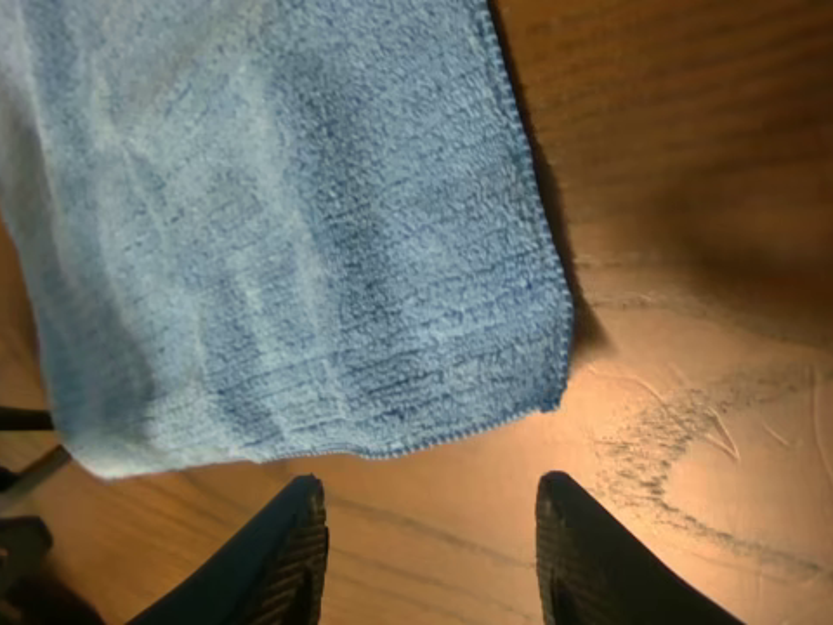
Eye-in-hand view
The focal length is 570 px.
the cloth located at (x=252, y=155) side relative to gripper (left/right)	left
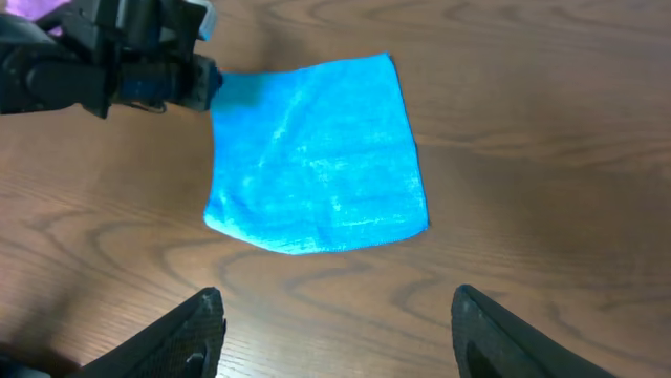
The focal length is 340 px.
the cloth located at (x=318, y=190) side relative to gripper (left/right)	left
